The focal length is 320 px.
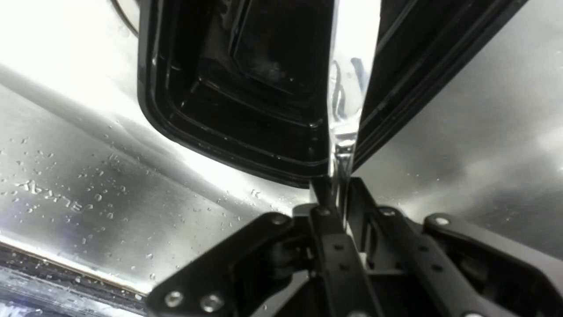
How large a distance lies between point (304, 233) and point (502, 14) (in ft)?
0.403

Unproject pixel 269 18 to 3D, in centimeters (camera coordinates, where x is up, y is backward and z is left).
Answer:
(8.8, -20.1, 0.7)

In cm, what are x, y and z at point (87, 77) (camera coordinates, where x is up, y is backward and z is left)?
(6.3, -24.7, 14.8)

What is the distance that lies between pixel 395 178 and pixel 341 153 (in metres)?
0.169

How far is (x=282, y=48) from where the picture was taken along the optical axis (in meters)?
0.216

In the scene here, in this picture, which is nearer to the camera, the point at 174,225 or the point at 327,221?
the point at 327,221

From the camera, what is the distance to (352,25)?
12.4 cm

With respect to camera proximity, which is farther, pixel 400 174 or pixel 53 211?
pixel 400 174

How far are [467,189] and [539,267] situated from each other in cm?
19.4

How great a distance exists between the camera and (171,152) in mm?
286

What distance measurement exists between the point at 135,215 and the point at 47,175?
6.6cm

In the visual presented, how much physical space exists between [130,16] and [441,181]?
0.892 ft

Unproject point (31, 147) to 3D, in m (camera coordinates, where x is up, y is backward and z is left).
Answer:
(0.009, -0.229, 0.177)

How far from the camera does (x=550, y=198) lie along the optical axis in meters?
0.237

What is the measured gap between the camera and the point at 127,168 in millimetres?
271

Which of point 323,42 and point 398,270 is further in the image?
point 323,42

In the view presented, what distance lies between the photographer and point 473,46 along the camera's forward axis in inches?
5.80

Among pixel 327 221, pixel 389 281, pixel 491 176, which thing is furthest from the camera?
pixel 491 176

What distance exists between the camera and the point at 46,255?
208 mm

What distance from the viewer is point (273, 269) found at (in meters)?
0.122

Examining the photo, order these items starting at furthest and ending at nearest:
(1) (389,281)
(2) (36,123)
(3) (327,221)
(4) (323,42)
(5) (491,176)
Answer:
(5) (491,176) → (2) (36,123) → (4) (323,42) → (3) (327,221) → (1) (389,281)

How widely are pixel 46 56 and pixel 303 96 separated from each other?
0.621 ft

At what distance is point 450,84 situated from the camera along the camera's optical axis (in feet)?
0.725
